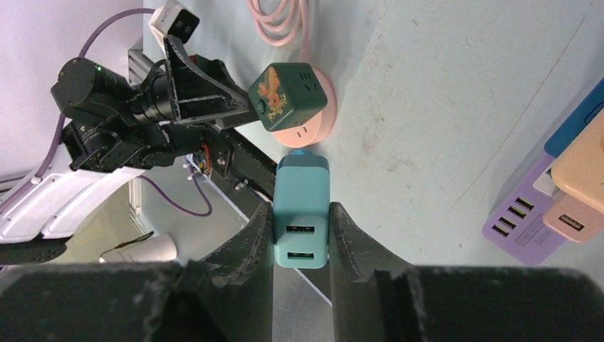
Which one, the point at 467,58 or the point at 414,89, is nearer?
the point at 467,58

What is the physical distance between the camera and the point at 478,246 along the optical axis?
0.30 metres

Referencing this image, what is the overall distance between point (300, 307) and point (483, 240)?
0.33 m

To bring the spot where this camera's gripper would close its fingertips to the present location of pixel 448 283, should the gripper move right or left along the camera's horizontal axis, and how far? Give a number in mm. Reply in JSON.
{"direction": "right", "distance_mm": 16}

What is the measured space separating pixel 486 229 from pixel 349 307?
25.1 cm

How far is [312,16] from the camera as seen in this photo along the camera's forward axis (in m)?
0.36

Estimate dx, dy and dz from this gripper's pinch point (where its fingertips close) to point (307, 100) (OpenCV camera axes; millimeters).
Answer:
(4, -92, 174)

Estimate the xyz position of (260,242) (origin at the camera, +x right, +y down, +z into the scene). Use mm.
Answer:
(-14, 22, 95)

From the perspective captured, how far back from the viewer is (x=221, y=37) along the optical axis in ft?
1.57

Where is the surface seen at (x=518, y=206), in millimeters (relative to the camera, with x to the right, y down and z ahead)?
(174, 28, 246)

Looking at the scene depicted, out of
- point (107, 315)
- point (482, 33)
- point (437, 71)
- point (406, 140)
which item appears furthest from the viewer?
point (406, 140)

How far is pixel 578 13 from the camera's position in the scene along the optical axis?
21.7 cm

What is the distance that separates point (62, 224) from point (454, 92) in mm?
592

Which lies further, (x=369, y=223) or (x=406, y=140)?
(x=369, y=223)

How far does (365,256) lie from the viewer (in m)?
0.08

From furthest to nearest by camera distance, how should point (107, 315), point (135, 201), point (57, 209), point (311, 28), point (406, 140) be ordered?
point (135, 201)
point (57, 209)
point (311, 28)
point (406, 140)
point (107, 315)

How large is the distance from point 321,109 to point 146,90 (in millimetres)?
227

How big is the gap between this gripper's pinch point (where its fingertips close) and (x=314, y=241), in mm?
18

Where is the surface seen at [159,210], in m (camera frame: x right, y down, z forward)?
(-0.397, 0.107, 0.834)

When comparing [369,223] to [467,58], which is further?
[369,223]

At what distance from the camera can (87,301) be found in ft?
0.10

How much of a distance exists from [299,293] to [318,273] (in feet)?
0.24

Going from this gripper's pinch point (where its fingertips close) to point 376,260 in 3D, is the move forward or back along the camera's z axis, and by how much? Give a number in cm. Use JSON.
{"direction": "back", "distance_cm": 7.1}

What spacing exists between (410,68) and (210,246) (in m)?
0.57

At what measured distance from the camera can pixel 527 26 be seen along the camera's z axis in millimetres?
237

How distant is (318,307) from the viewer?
1.614ft

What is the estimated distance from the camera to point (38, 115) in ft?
2.13
